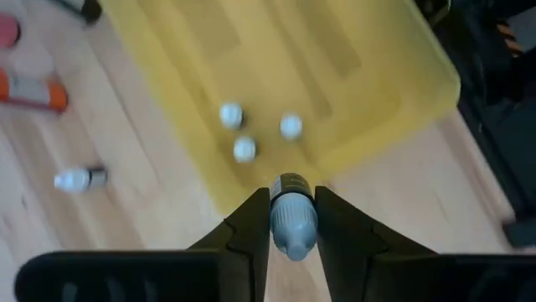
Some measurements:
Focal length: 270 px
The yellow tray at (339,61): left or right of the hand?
right
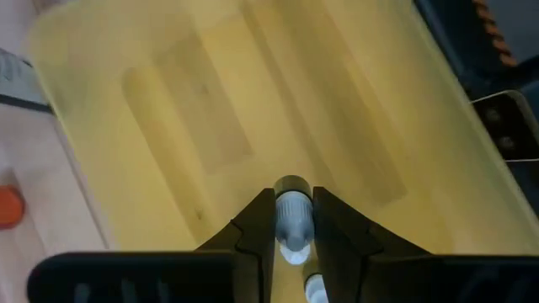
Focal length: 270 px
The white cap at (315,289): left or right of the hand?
right
